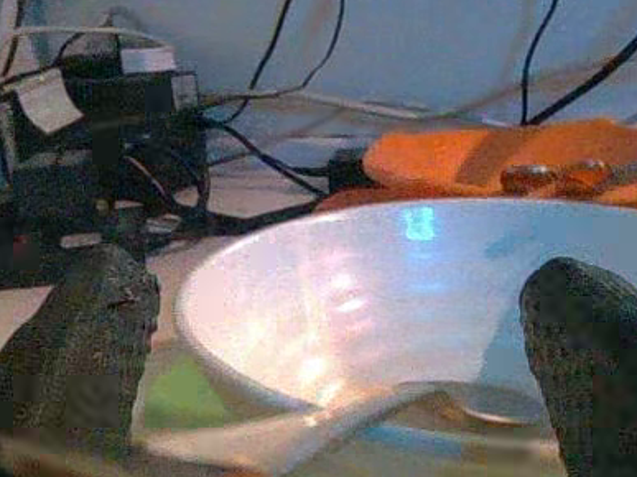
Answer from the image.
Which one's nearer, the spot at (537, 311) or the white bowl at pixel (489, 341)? Looks like the spot at (537, 311).
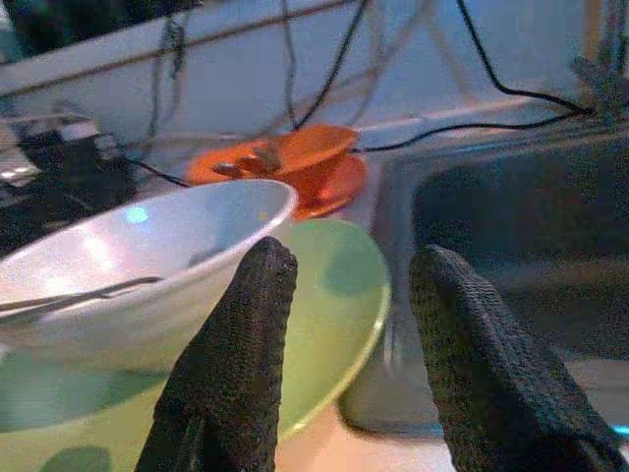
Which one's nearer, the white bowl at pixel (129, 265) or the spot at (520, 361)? Looks like the spot at (520, 361).
